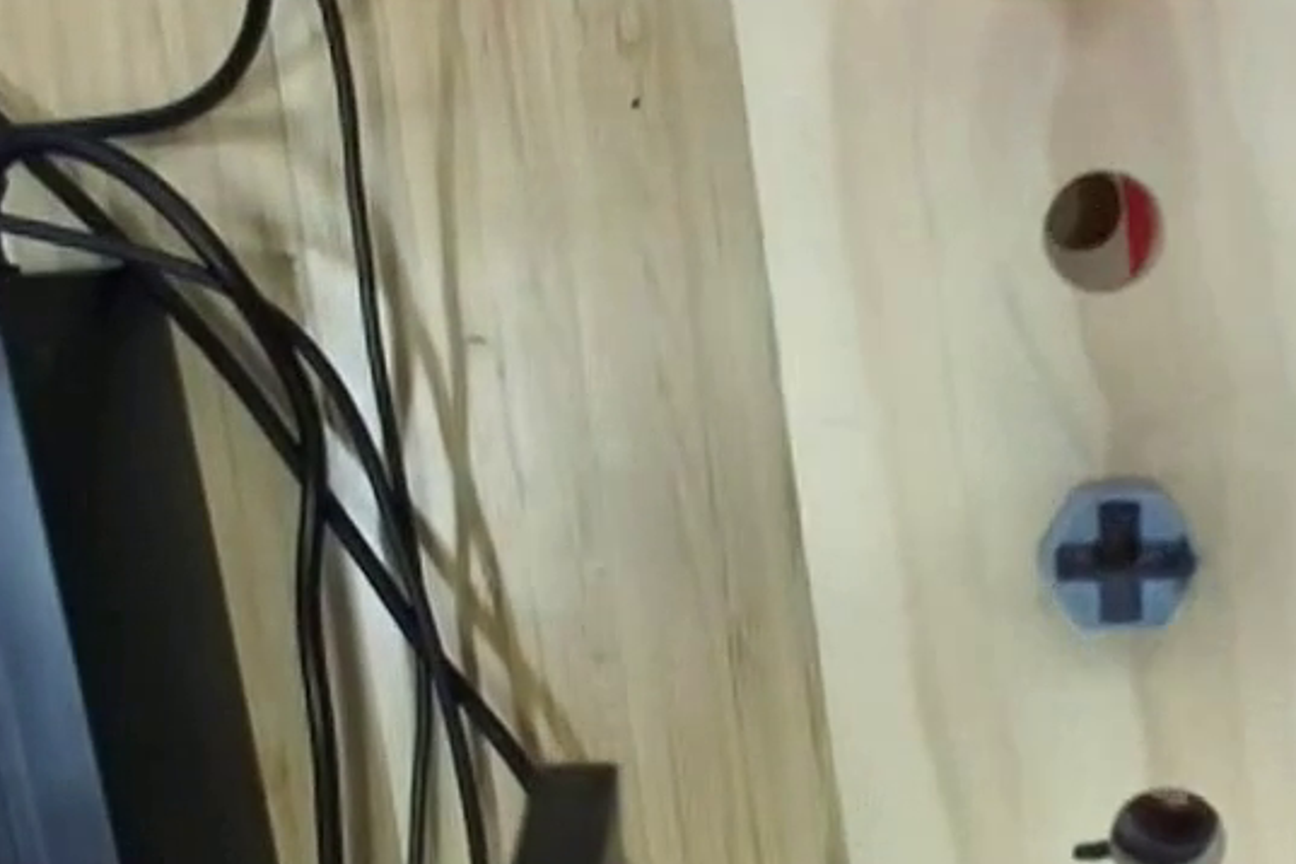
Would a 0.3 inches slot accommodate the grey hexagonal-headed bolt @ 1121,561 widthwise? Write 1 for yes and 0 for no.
0
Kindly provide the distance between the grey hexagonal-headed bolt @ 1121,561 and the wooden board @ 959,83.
The wooden board @ 959,83 lies at a distance from the grey hexagonal-headed bolt @ 1121,561 of about 2.4 inches.
